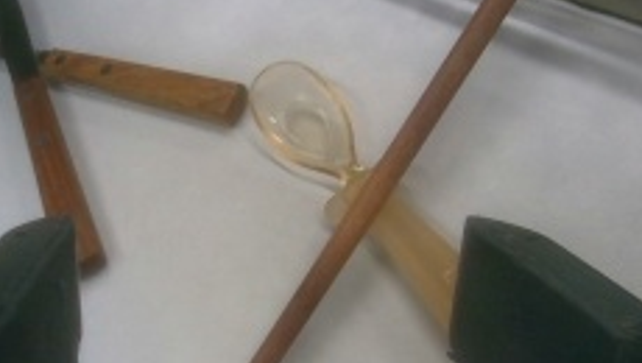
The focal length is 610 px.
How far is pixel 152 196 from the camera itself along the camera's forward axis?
0.21m

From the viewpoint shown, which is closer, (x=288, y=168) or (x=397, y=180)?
(x=397, y=180)

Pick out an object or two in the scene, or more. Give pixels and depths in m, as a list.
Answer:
- spoon [305,121]: 0.215 m
- chopstick [361,213]: 0.173 m
- knife [40,115]: 0.229 m

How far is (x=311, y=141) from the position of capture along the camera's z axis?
0.21 m

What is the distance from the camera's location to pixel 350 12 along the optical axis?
238 millimetres

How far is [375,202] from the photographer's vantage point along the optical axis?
0.17 m

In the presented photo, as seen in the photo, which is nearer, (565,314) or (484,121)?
(565,314)

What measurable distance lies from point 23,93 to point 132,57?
0.05 meters

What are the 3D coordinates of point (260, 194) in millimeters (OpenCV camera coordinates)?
(-21, 4, 204)

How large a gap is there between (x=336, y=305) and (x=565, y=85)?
9.8 centimetres

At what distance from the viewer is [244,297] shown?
18.6 centimetres

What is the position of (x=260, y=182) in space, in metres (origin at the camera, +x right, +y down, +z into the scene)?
(-0.021, 0.001, 0.206)

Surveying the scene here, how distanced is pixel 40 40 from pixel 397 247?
0.20m

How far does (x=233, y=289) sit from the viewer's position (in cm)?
18.8

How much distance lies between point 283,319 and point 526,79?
109mm

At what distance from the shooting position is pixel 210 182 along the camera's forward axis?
21.0cm

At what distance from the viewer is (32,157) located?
220 mm
